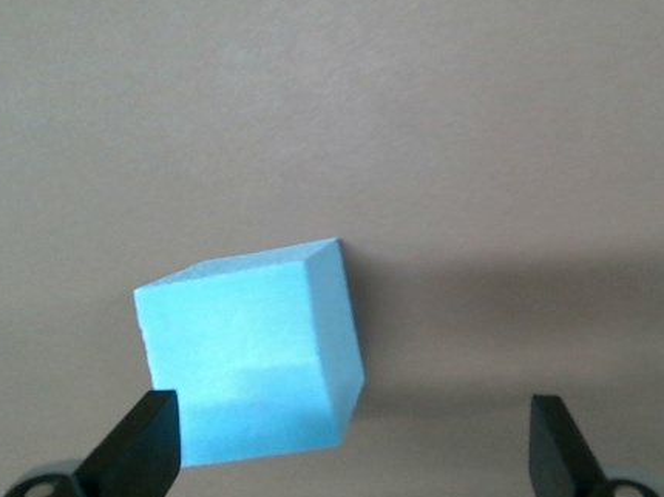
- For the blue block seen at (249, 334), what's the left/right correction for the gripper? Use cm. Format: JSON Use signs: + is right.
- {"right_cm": -3.8}
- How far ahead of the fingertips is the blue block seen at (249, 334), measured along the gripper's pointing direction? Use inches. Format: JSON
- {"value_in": 1.2}
